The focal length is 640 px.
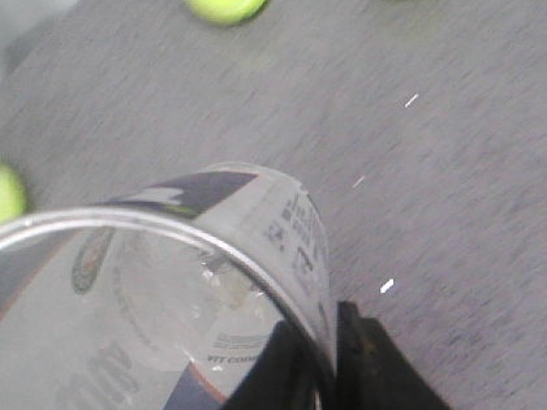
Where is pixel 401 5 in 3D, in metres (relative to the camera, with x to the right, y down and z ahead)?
(0.097, -0.151, 0.483)

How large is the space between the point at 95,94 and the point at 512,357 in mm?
348

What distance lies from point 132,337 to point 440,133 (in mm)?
303

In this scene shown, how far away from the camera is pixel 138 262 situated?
188 millimetres

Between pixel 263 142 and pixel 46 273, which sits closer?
pixel 46 273

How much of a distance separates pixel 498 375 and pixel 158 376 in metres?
0.244

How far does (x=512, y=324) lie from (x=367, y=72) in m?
0.205

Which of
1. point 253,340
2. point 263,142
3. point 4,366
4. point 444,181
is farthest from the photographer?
point 263,142

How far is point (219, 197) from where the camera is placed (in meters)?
0.140

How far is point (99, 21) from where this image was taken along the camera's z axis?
0.526 meters

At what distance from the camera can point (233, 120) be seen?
0.464 meters

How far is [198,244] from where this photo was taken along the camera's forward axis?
0.109m

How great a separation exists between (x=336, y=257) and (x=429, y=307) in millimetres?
66

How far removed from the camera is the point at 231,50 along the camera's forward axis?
0.492 m

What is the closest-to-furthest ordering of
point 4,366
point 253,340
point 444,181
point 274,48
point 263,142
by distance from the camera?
point 4,366
point 253,340
point 444,181
point 263,142
point 274,48

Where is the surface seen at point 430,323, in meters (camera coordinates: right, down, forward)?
(0.094, 0.071, 0.376)

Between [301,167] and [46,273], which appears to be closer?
[46,273]

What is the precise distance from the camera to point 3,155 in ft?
1.594

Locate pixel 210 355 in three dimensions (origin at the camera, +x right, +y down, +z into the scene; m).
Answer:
(-0.018, 0.043, 0.184)

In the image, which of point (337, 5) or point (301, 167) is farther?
point (337, 5)

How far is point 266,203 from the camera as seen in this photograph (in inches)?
5.99

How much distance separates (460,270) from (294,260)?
0.283 metres

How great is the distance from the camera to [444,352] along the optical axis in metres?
0.367
